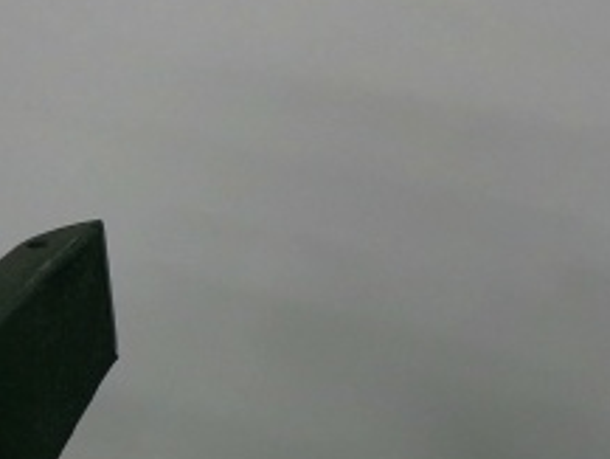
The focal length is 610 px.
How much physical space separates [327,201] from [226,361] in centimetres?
4.8

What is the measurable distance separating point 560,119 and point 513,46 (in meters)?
0.031

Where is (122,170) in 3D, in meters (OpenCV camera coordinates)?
(-0.047, -0.015, 0.160)

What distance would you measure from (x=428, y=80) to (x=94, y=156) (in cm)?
9.7

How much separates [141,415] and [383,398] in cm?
5.1

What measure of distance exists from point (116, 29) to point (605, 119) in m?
0.149

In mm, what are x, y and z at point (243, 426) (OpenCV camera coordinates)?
(-13, 41, 128)

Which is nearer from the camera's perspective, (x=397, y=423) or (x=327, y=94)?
(x=397, y=423)

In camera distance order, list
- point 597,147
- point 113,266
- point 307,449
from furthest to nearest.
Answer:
point 597,147 → point 113,266 → point 307,449

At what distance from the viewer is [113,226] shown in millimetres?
152

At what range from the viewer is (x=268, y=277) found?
0.145 meters

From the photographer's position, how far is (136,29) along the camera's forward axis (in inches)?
7.37

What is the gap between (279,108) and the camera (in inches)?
6.79

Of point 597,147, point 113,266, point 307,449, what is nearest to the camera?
point 307,449

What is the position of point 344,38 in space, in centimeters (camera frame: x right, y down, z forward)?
(1.2, -5.9, 18.8)

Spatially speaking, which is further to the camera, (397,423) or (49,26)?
(49,26)

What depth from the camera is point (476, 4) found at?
0.198 m

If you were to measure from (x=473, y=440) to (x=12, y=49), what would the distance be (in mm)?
165

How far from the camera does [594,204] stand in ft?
0.518

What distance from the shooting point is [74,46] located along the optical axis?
0.183 meters

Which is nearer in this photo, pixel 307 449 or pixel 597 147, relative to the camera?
pixel 307 449

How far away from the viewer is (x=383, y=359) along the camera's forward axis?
0.136 meters

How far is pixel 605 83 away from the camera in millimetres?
181
